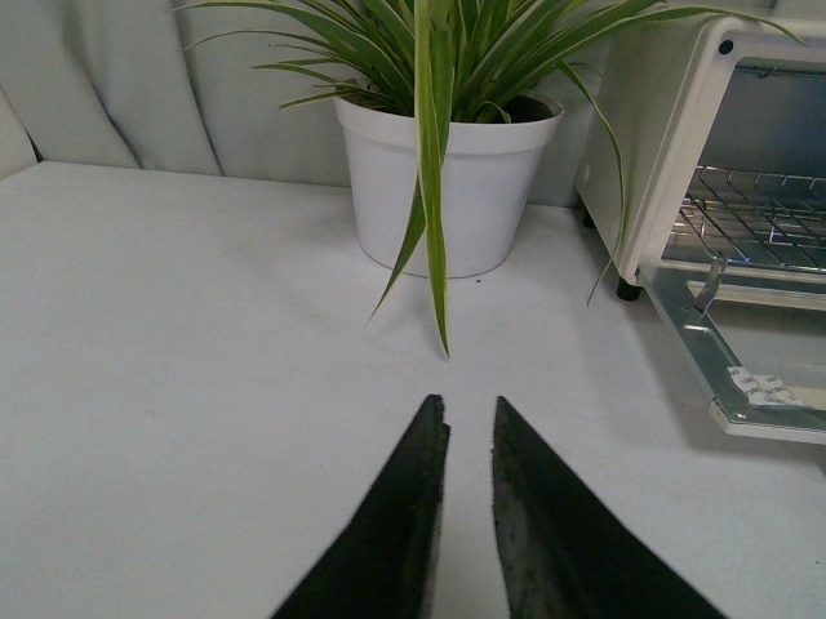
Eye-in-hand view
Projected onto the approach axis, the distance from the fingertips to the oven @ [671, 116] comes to 27 centimetres.
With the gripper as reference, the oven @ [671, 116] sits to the right.
